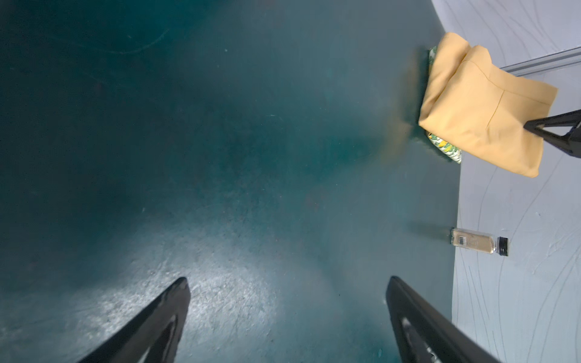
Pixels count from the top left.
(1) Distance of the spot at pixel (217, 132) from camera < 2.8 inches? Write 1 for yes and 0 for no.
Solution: 0
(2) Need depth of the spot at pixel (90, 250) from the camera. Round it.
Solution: The camera sees the spot at pixel (90, 250) at a depth of 5 inches.
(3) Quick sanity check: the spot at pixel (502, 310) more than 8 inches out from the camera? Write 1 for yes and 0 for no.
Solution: 1
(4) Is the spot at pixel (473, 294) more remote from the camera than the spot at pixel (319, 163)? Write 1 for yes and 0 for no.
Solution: 1
